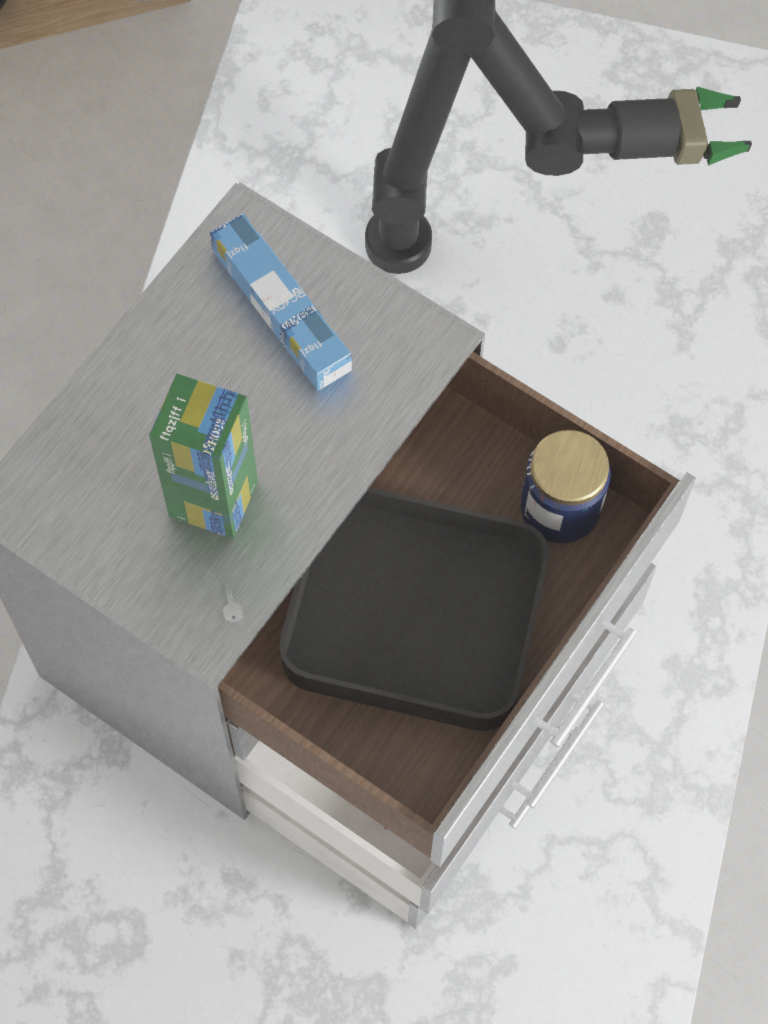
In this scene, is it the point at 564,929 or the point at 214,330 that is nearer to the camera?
the point at 214,330

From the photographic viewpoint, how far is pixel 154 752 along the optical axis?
245.2cm

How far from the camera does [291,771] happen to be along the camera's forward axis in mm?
2329

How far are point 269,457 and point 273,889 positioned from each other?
2.065 feet

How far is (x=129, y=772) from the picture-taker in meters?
2.472

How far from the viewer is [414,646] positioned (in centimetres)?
210.6

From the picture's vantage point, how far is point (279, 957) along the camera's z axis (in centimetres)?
238.8

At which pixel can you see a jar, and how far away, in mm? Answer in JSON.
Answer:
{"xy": [565, 486], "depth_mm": 2053}

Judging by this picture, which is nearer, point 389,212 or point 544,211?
point 389,212

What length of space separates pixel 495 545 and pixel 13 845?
73.5cm

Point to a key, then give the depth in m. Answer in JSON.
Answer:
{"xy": [231, 606], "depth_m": 1.985}

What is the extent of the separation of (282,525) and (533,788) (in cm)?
56.3

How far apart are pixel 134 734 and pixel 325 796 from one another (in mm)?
269

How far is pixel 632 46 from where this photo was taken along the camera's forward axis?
2882mm

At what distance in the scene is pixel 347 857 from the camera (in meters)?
2.326

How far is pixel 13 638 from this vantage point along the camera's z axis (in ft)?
11.208

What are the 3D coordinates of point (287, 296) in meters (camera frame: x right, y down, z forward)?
(-0.100, -0.223, 2.076)

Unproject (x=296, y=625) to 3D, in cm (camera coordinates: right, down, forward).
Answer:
(-9.2, 11.9, 211.4)

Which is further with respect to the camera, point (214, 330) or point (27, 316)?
point (27, 316)
